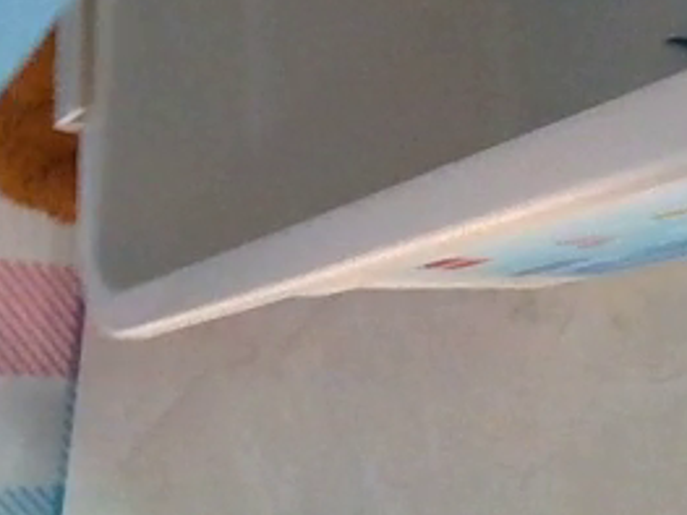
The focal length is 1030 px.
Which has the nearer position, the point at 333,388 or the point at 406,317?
the point at 406,317

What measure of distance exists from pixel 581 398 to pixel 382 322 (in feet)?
0.40

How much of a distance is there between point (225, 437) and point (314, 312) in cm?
10.8

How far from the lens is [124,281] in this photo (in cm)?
31.7

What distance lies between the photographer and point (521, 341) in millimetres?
399

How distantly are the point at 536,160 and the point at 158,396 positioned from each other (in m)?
0.52

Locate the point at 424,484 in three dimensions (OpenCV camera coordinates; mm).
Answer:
(34, 96, 438)

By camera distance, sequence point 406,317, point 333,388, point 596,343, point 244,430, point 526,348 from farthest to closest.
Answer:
point 244,430, point 333,388, point 406,317, point 526,348, point 596,343

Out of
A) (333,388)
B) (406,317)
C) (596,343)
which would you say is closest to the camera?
(596,343)

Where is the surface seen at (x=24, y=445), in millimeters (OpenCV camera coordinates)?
(-246, 145, 793)

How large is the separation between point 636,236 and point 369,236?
104 mm

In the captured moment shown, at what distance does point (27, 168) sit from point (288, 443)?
0.28m

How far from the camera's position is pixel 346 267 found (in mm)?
205

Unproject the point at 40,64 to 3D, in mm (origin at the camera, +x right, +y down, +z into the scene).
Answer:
(-197, -126, 663)

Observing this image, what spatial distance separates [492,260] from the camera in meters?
0.28

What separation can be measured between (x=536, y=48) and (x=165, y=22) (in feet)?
0.47

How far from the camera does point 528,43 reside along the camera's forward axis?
40.4 cm

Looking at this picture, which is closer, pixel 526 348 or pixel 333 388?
pixel 526 348

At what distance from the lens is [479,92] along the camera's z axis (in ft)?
1.39

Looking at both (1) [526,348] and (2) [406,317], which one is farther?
(2) [406,317]

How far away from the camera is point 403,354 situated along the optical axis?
0.46 meters

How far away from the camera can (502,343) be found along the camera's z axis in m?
0.41

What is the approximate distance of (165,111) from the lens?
0.37m
